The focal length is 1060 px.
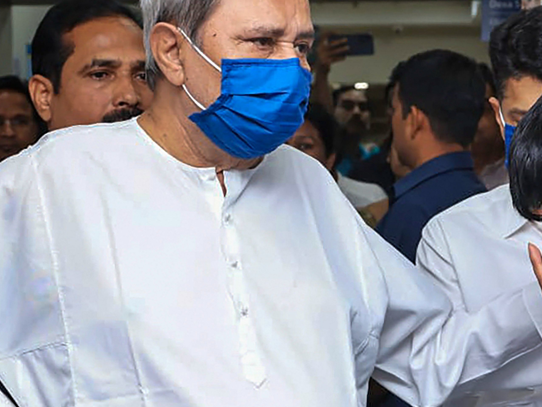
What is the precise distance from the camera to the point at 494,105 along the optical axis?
2.18 metres

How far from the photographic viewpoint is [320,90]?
4969mm

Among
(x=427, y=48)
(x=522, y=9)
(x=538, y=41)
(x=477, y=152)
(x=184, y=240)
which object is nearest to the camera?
(x=184, y=240)

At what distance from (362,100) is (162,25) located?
550 cm

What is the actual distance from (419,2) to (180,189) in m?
8.23

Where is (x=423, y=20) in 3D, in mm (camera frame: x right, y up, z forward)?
(1480, 1780, 10274)

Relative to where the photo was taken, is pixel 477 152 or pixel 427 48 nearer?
pixel 477 152

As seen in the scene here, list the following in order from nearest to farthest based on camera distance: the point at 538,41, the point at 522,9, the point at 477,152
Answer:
1. the point at 538,41
2. the point at 522,9
3. the point at 477,152

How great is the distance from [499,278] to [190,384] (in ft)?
2.57

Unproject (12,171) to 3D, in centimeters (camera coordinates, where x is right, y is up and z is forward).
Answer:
(-42, 5, 176)

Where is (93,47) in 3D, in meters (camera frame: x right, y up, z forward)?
(-0.39, 0.35, 2.38)

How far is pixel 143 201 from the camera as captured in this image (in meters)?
1.74

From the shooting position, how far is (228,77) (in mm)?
1702

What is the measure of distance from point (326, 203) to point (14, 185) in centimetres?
55

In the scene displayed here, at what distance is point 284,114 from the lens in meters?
1.72

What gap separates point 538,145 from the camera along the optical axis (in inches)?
59.5

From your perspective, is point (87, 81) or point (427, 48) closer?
point (87, 81)

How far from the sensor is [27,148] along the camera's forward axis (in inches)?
70.4

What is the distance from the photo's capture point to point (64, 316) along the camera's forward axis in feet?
5.56

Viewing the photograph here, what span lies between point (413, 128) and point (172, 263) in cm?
162

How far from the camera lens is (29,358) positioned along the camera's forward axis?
1737 mm

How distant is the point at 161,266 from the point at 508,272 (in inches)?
31.1

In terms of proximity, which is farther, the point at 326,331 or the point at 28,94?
the point at 28,94
